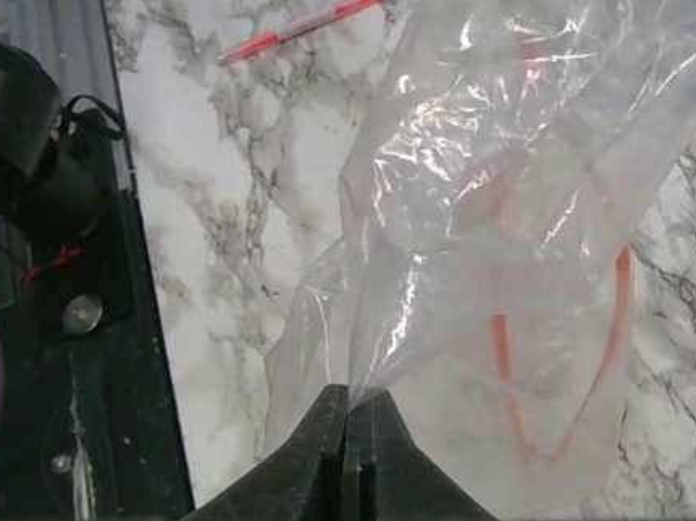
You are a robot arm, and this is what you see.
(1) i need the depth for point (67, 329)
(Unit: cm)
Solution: Depth: 48.2 cm.
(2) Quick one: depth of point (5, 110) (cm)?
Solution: I'd estimate 41.8 cm.
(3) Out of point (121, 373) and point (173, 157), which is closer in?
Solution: It looks like point (121, 373) is nearer.
